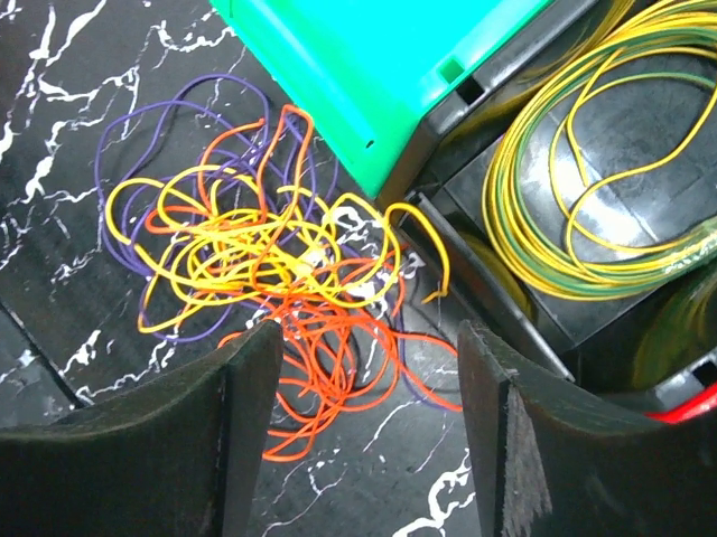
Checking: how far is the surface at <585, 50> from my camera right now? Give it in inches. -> 7.1in
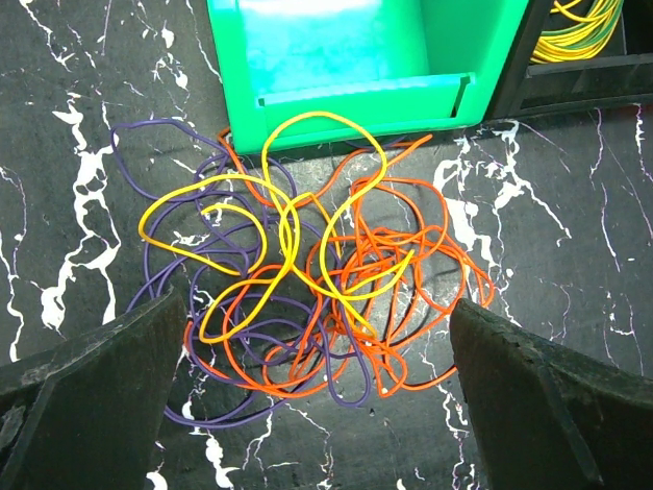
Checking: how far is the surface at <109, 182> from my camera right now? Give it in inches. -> 8.8in
